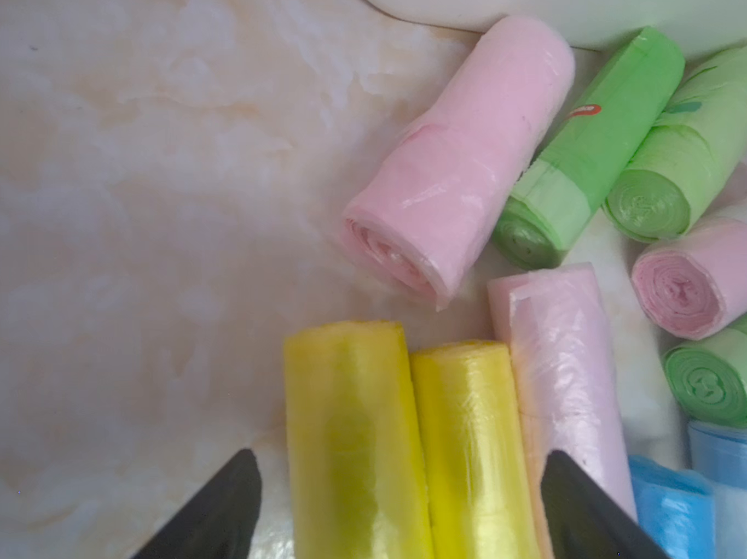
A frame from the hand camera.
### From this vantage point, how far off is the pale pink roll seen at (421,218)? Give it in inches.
5.5

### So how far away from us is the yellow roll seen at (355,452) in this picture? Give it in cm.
12.4

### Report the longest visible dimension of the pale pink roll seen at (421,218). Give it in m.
0.138

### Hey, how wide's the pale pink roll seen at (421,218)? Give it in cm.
5.0

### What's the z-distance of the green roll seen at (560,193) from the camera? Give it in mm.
169

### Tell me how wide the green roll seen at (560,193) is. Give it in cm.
3.6

